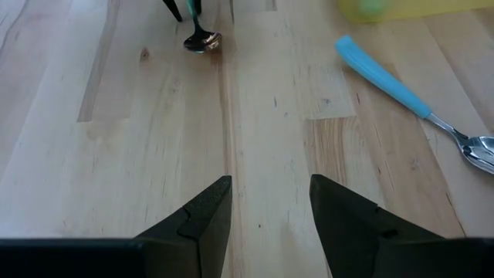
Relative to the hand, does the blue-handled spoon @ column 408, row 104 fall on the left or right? It's right for the blue-handled spoon @ column 408, row 104.
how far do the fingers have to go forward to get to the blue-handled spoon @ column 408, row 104 About 3.3 in.
